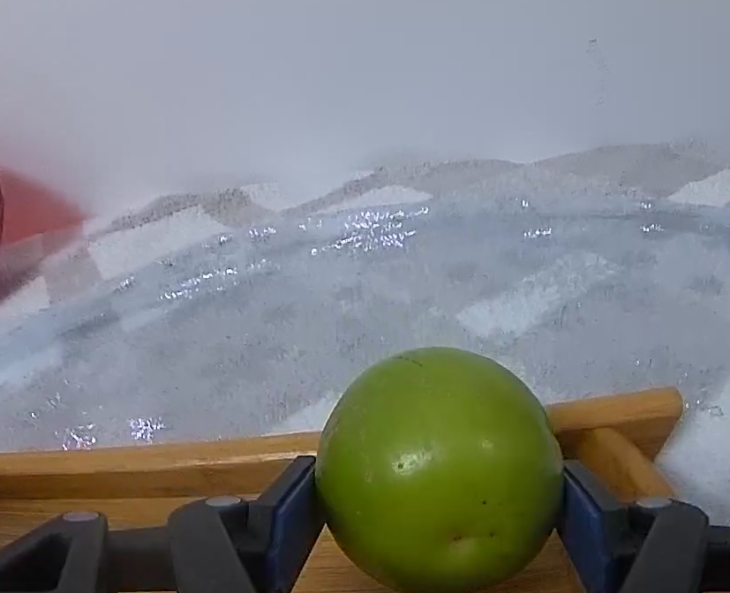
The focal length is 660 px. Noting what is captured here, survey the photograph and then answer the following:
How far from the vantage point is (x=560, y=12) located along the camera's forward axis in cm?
43.6

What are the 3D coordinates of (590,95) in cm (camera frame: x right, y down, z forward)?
(17.0, -15.6, 46.9)

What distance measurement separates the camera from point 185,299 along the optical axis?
0.36m

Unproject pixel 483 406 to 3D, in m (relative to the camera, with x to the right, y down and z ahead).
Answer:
(0.021, 0.020, 0.115)

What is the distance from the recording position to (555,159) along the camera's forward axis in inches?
18.53

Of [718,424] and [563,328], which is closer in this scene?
[718,424]

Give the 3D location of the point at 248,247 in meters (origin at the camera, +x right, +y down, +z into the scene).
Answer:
(-0.070, -0.029, 0.388)

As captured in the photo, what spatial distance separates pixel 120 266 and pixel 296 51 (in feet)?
0.67

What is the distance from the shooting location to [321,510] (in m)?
0.13

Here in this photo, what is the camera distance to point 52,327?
0.36 m

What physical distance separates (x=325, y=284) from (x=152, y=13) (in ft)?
0.94

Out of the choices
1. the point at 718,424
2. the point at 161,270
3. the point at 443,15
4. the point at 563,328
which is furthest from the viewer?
the point at 443,15

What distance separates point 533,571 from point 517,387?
76mm

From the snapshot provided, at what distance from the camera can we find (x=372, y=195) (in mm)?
448

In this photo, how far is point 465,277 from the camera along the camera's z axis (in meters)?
0.32

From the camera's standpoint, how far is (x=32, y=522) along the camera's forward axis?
222 millimetres

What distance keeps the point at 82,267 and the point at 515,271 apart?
0.30m

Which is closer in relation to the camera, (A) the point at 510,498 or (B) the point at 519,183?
(A) the point at 510,498

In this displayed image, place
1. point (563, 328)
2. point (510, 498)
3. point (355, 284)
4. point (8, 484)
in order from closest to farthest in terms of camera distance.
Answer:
1. point (510, 498)
2. point (8, 484)
3. point (563, 328)
4. point (355, 284)

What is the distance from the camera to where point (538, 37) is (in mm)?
448

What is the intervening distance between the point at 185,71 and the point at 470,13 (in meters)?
0.22

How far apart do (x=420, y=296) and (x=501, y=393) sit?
7.65 inches
